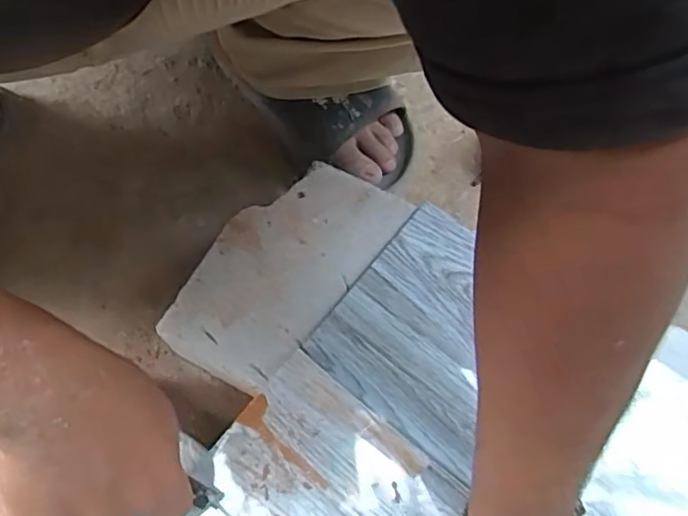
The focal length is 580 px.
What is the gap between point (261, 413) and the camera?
0.410 meters

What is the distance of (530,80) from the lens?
15.9 centimetres

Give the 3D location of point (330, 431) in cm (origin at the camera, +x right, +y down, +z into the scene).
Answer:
(-1.0, 11.9, 40.8)

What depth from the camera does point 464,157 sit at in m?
0.607

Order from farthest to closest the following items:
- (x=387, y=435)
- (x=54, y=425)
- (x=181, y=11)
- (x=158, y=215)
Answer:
(x=158, y=215) → (x=387, y=435) → (x=181, y=11) → (x=54, y=425)

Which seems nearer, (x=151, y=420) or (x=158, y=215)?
(x=151, y=420)

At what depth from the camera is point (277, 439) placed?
404 millimetres

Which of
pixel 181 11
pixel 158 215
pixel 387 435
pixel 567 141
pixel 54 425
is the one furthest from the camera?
pixel 158 215

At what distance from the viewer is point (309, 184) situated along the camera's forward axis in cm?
50.1

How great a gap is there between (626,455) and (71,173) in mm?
549

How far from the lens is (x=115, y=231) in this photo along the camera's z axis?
570 millimetres

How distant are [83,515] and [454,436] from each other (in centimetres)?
24.1

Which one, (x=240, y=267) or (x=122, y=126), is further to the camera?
(x=122, y=126)

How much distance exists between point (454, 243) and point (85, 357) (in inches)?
11.54

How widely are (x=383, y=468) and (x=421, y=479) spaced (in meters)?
0.026

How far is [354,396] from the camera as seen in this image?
419mm

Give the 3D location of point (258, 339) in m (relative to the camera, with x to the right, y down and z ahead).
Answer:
(-0.066, 0.061, 0.446)

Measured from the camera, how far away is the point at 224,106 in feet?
2.031

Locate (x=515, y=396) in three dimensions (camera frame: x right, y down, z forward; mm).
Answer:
(75, 61, 265)

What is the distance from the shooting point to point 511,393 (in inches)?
10.54

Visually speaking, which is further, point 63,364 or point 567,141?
point 63,364

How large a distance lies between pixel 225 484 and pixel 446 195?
34.7 centimetres

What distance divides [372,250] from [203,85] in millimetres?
300
